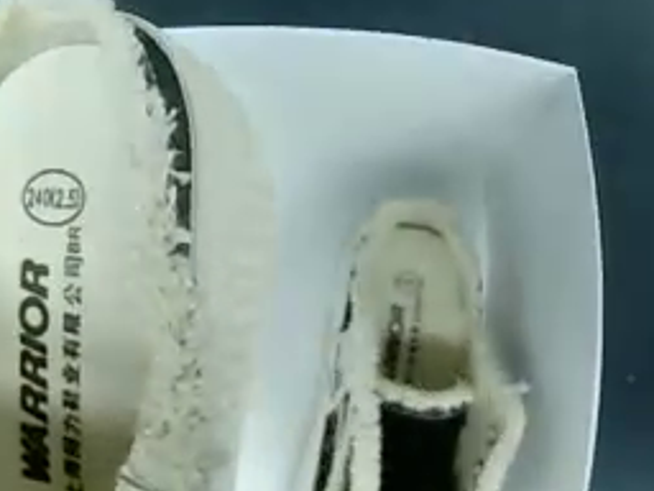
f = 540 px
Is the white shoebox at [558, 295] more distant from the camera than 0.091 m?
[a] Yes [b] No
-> [a] Yes
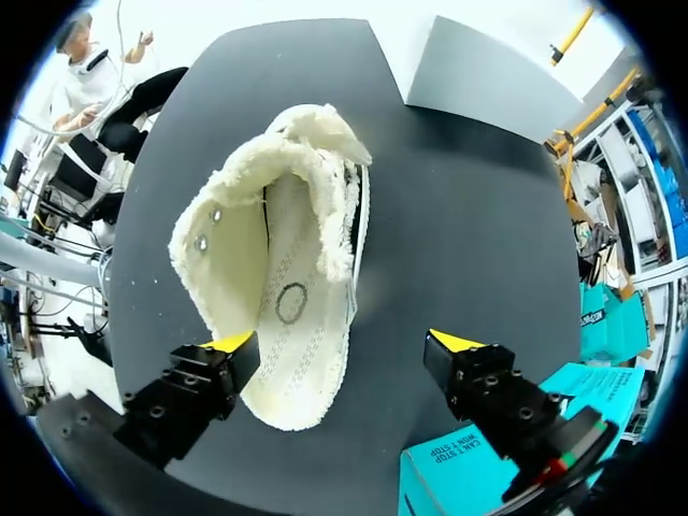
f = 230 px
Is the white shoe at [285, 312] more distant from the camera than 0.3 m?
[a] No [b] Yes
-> [a] No
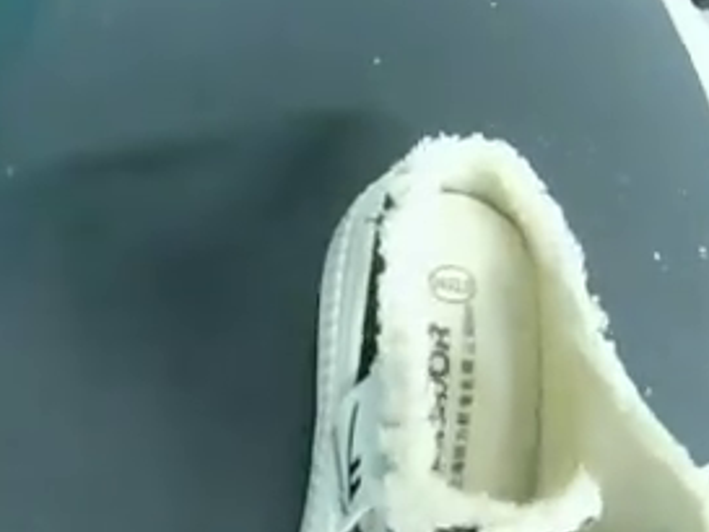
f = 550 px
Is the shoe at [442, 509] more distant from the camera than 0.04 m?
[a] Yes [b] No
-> [a] Yes
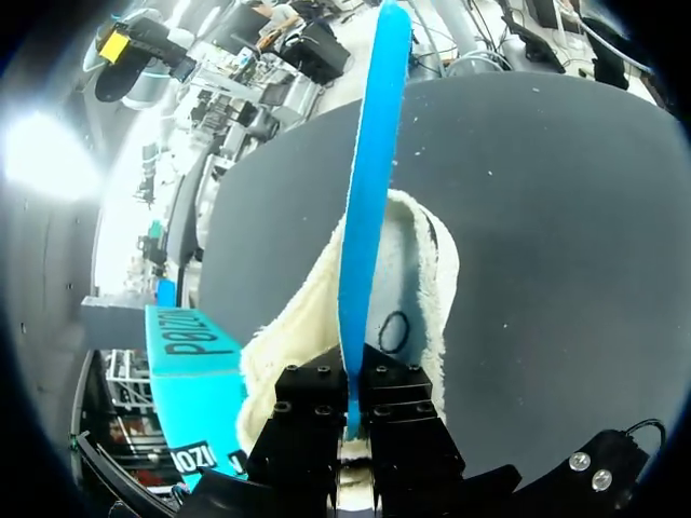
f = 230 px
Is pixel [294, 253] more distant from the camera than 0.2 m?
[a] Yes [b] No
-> [a] Yes
